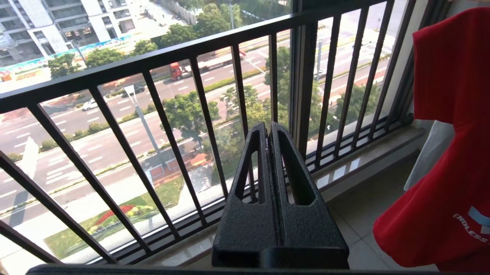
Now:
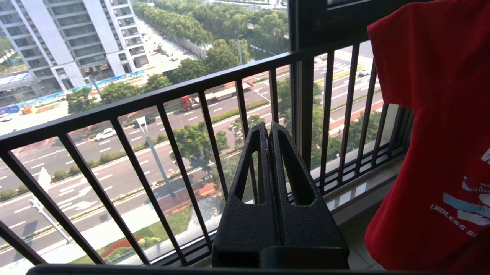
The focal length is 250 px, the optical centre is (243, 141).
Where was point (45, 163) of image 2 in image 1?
[31, 133]
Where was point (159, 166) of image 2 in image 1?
[150, 136]
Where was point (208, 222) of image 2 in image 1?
[200, 195]
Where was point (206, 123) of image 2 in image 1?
[198, 93]
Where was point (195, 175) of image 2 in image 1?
[186, 145]
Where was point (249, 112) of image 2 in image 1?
[242, 82]
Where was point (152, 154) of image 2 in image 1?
[143, 124]
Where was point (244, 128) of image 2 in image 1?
[240, 100]
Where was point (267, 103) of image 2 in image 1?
[260, 73]
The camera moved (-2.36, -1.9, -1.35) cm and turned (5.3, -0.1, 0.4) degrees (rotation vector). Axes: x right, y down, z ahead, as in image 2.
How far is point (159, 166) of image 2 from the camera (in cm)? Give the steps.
Same point in image 1: (150, 136)
Lens distortion: small
Without the rotation = (150, 136) rotated by (-5.3, 0.1, -0.4) degrees = (150, 160)
Parallax in x = 150 − 159 = -9 px, too small to triangulate
Depth by eye ≈ 83.2 cm
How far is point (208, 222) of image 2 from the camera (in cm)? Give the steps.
Same point in image 1: (200, 195)
Lens distortion: small
Without the rotation = (200, 195) rotated by (-5.3, 0.1, -0.4) degrees = (200, 220)
Parallax in x = 200 − 208 = -8 px, too small to triangulate
Depth by eye ≈ 102.5 cm
